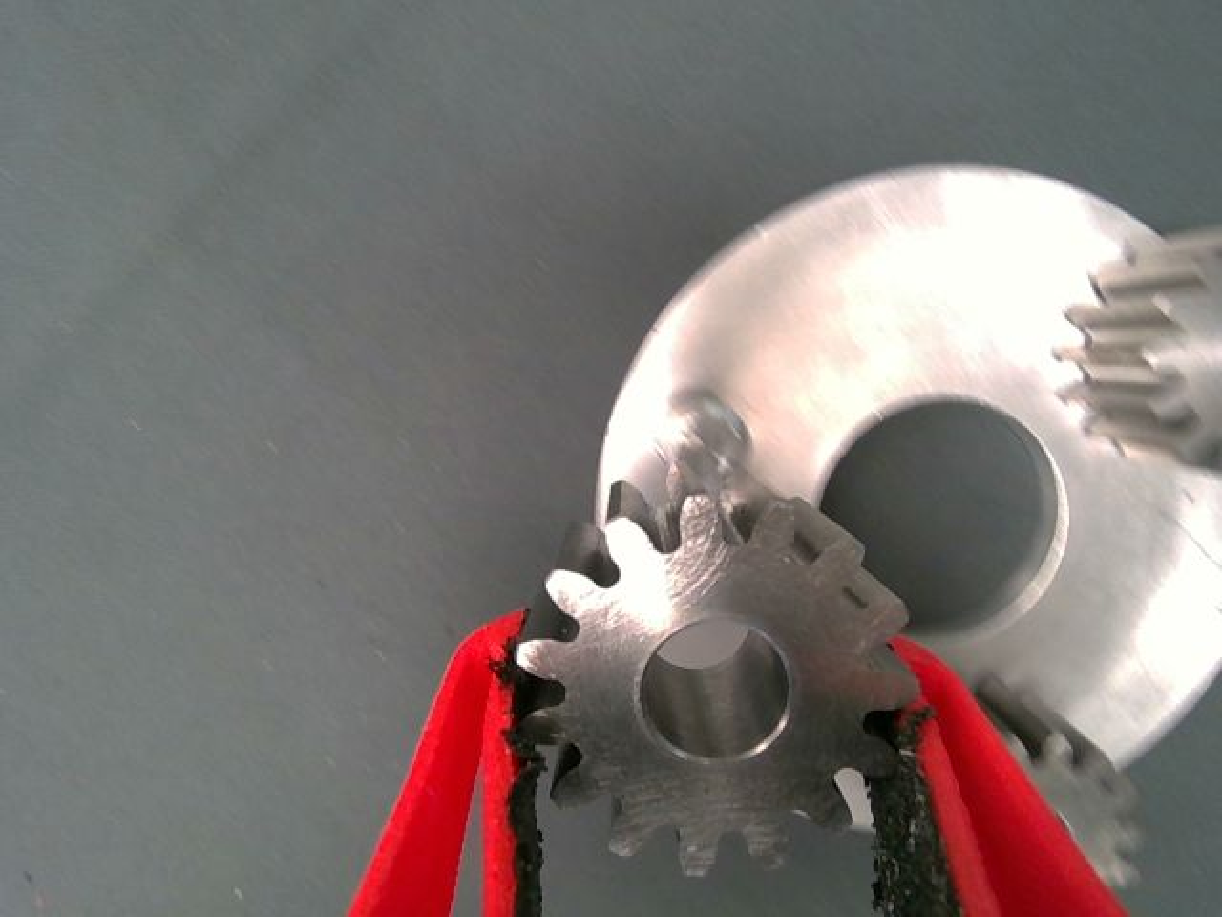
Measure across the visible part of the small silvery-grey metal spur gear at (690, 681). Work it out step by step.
Physical size ~ 3.9 cm
Edge pixels: (522, 665), (904, 702)
Apparent size = sqrt((904 - 522)**2 + (702 - 665)**2) = 384 px
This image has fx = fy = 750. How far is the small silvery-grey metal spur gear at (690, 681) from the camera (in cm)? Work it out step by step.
Depth = focal length * physical size / apparent size = 750 * 3.9 / 384 = 7.6 cm
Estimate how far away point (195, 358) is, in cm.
14.4
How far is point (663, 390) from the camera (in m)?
0.14
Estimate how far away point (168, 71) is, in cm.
13.6
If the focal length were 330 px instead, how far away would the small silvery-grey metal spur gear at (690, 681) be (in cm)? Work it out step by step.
Depth = focal length * physical size / apparent size = 330 * 3.9 / 384 = 3.4 cm
